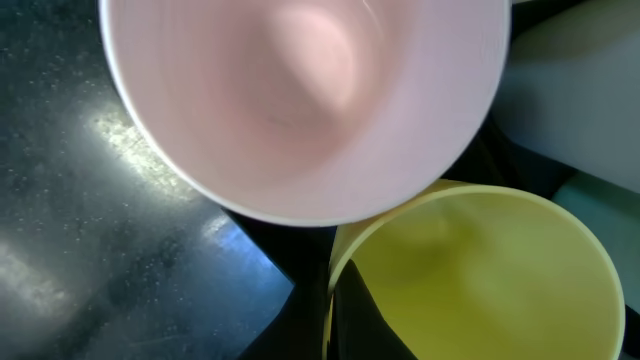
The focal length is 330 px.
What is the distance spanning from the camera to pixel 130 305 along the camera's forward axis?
159mm

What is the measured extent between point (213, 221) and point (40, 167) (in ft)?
0.253

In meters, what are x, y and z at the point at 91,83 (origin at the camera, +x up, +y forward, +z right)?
(0.041, 0.136, -0.094)

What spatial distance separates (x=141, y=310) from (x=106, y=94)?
0.104 metres

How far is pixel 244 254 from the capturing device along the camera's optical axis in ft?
0.528

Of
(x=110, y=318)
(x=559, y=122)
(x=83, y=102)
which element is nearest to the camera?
(x=559, y=122)

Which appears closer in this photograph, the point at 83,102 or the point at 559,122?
the point at 559,122

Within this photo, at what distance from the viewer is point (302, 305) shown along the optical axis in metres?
0.072

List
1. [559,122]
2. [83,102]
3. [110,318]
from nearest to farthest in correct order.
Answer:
[559,122] → [83,102] → [110,318]

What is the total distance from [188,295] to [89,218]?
0.058 m

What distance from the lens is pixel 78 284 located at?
0.153 metres

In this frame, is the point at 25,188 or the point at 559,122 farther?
the point at 25,188

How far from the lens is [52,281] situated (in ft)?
0.497

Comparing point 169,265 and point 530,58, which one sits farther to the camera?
point 169,265

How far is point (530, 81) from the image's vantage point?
123 mm

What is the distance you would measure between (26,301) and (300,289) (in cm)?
15.4

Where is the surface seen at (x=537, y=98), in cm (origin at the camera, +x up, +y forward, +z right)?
(3.1, 12.1, 8.4)

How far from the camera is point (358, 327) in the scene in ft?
0.217

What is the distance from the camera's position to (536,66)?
0.120 metres

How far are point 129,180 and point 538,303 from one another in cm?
16.8

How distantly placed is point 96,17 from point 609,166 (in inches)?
7.67

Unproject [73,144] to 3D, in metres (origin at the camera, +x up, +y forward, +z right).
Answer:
(0.016, 0.140, -0.104)

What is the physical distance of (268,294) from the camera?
0.167 metres
